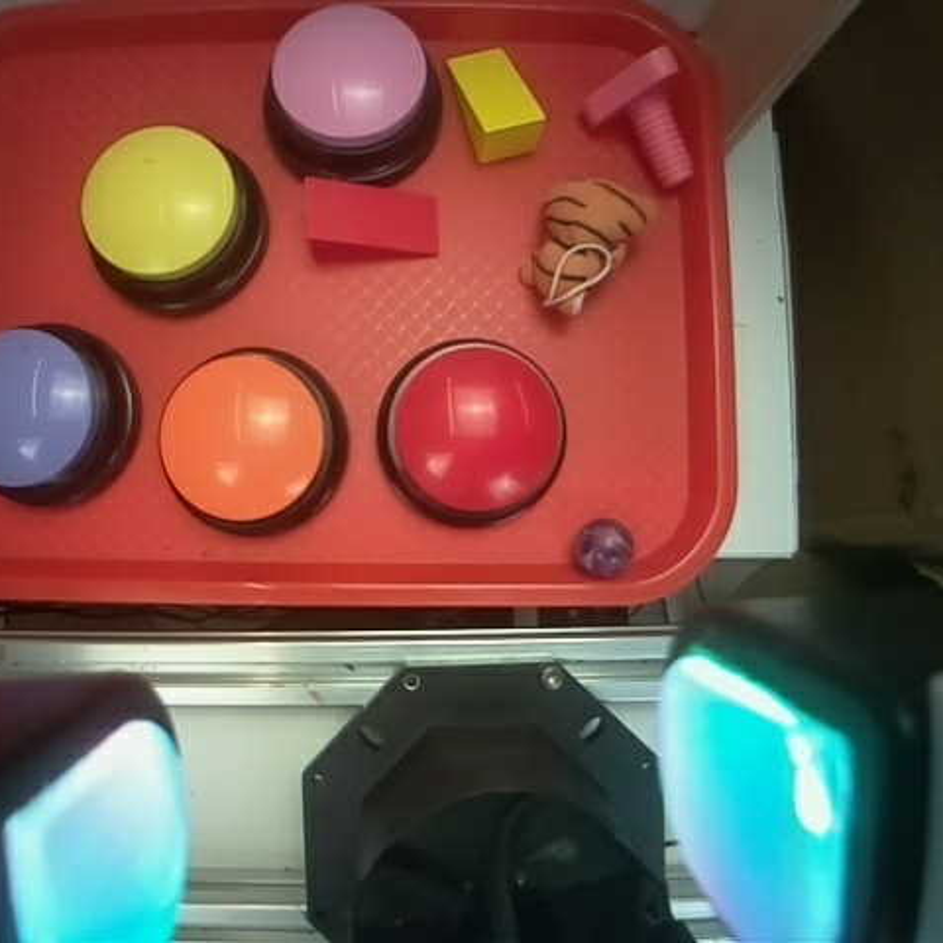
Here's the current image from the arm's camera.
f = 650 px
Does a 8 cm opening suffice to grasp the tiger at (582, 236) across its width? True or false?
True.
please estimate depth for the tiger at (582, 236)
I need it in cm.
About 28.7 cm.
